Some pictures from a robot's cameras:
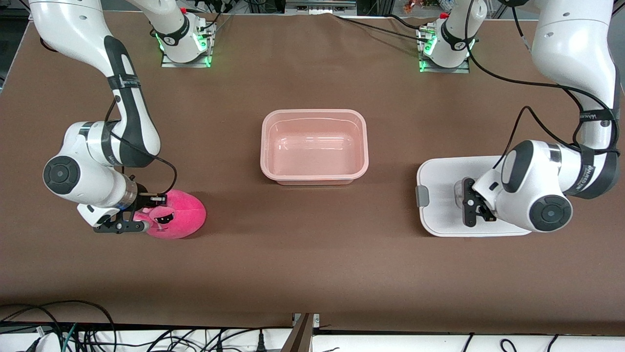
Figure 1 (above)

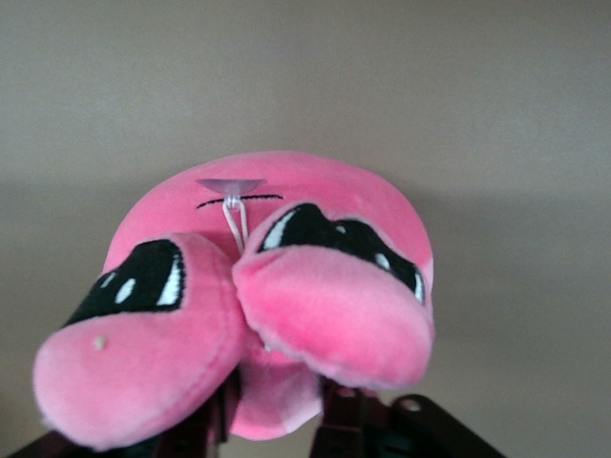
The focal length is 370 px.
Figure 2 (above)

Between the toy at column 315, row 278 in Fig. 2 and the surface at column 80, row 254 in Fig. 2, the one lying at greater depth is the surface at column 80, row 254 in Fig. 2.
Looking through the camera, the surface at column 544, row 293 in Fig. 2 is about 28.4 cm away.
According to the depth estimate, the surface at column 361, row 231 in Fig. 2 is 14.4 cm from the camera.
